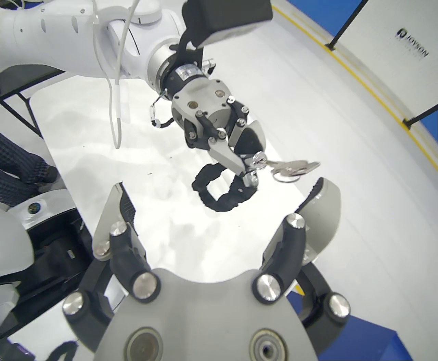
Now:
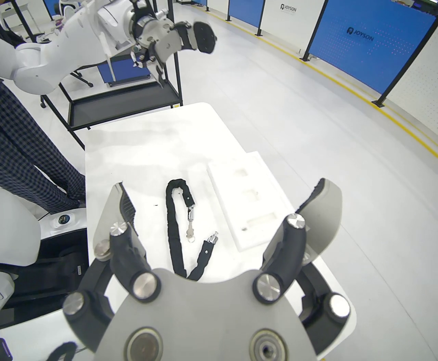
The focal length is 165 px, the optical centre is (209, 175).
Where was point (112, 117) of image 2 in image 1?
[50, 75]
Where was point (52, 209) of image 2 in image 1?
[10, 200]
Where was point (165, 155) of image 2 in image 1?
[142, 118]
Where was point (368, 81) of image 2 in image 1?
[324, 25]
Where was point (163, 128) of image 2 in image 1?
[130, 85]
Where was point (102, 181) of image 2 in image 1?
[76, 158]
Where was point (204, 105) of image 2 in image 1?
hidden
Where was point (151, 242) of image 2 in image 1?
[156, 211]
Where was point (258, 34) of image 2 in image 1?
out of view
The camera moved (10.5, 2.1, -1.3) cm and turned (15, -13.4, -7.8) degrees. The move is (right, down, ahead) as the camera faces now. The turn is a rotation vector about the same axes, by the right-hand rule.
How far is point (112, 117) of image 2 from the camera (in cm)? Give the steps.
In image 1: (50, 75)
Lens distortion: too large to triangulate
Depth by eye ≈ 100.5 cm
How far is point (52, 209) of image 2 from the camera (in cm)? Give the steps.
In image 1: (10, 200)
Lens distortion: too large to triangulate
Depth by eye ≈ 90.2 cm
